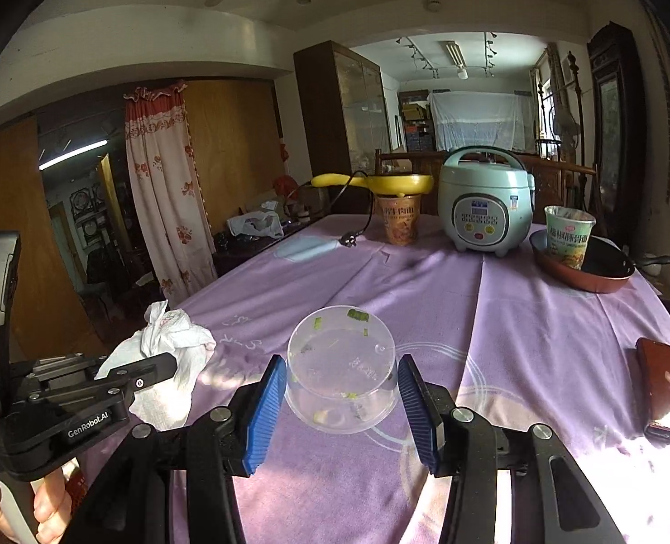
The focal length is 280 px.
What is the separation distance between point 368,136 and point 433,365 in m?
2.842

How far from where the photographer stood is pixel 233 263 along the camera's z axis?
1.866 meters

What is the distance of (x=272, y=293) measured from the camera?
1.600 feet

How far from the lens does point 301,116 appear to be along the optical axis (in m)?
2.310

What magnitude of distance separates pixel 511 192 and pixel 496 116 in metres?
4.688

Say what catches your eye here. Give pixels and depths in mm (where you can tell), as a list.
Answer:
- rice cooker (485, 209): 451 mm
- yellow pan (400, 184): 550 mm
- red frying pan (603, 272)
- clear plastic cup (342, 367)

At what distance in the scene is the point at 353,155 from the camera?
2.369 meters

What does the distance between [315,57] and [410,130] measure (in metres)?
3.213

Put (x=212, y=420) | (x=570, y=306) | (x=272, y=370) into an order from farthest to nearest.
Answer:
(x=570, y=306), (x=272, y=370), (x=212, y=420)

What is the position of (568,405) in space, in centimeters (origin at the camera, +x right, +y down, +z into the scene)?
(22.9, 12.6, 17.6)

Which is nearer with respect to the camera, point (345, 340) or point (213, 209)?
point (345, 340)

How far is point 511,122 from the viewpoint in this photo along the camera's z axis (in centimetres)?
350.4

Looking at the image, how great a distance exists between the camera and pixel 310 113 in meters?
2.260

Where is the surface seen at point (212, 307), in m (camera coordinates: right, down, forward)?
(-0.221, 0.061, 0.469)

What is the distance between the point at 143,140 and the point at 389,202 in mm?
1697

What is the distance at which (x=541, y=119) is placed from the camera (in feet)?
9.048

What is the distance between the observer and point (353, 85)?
2268 mm

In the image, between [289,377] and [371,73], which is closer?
[289,377]
